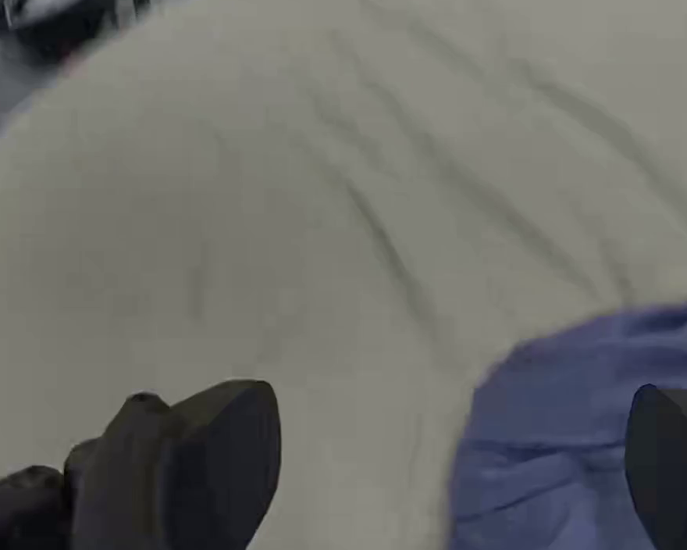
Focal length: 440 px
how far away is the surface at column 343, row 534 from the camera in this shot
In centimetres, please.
22.5 cm
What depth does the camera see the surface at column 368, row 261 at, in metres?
0.314 m
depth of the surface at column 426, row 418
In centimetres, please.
25.2 cm
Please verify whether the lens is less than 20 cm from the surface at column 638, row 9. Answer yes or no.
no
